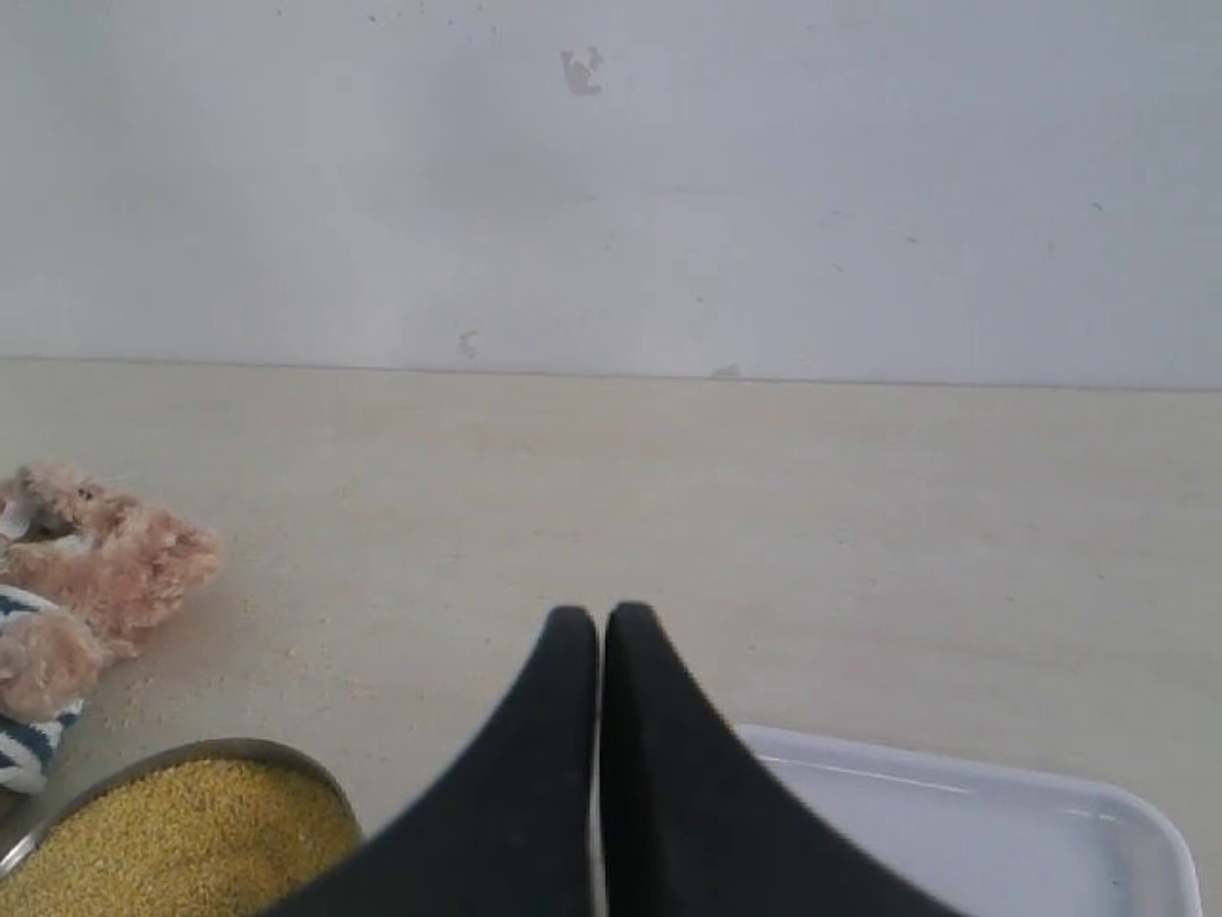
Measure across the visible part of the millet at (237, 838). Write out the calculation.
Actual size ≈ 12.6 cm
Endpoints: (48, 838), (358, 838)
Apparent size = 358 - 48 = 310 px
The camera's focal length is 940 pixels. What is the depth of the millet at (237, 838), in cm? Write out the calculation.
Depth = focal length · actual size / apparent size = 940 · 12.6 / 310 = 38.2 cm
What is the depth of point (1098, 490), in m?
0.551
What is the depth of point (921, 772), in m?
0.406
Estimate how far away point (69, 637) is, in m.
0.470
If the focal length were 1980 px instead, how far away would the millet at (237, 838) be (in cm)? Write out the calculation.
Depth = focal length · actual size / apparent size = 1980 · 12.6 / 310 = 80.5 cm
